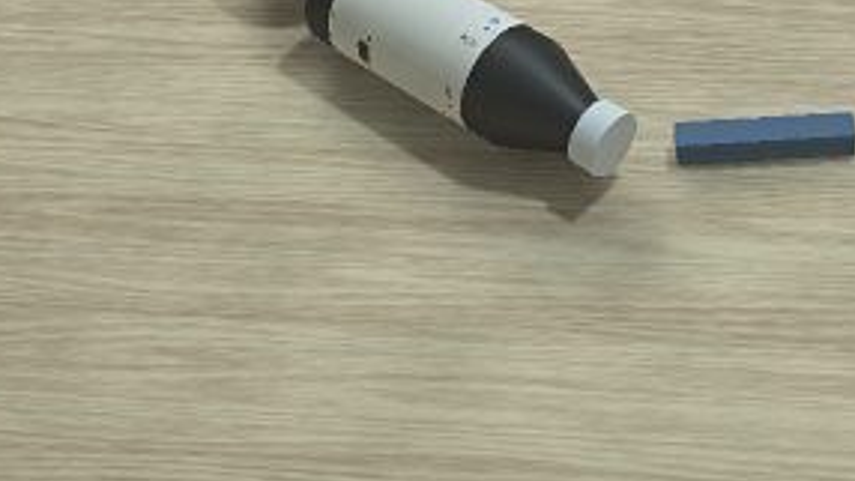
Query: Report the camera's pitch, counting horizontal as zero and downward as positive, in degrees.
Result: 52
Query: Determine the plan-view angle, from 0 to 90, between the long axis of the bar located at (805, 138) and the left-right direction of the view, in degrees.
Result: 1
